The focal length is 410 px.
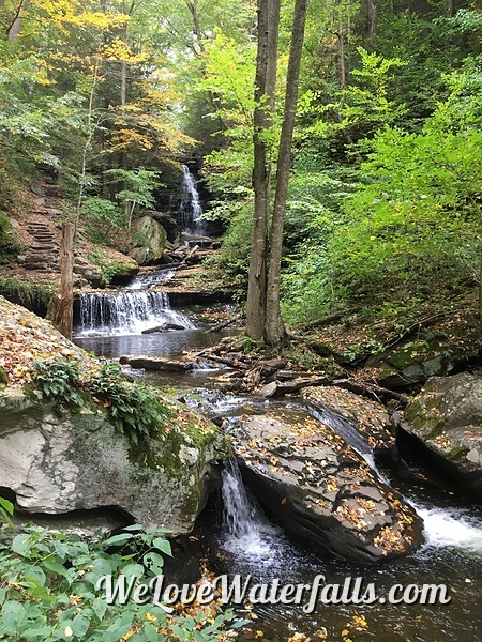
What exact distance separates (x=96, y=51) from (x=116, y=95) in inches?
109

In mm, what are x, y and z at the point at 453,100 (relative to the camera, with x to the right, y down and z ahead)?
(3579, -3723, 6980)

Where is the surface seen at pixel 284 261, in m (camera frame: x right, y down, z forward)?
(1.50, -2.06, 14.37)

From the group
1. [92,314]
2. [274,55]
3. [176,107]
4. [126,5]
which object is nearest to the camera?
[274,55]

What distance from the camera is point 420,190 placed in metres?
5.84

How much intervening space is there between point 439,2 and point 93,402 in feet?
61.7

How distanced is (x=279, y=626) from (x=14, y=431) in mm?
2637

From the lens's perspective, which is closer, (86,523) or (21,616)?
(21,616)

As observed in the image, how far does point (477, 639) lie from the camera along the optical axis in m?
3.21

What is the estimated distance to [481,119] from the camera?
233 inches

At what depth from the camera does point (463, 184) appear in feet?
17.7

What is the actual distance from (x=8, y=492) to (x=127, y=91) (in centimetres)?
2140

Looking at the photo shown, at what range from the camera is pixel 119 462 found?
143 inches

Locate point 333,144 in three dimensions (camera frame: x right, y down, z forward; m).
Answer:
(3.27, -6.21, 14.62)

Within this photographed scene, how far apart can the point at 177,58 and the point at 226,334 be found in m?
18.1

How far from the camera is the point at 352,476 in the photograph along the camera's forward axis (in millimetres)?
4820

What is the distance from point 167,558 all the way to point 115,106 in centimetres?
2092

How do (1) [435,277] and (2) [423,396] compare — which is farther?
(1) [435,277]

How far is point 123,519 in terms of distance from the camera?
144 inches

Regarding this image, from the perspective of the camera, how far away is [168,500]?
149 inches

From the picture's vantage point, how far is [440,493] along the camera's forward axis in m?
5.35

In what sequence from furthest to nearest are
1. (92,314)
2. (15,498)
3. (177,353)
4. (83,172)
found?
(83,172) → (92,314) → (177,353) → (15,498)

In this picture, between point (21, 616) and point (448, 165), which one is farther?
point (448, 165)
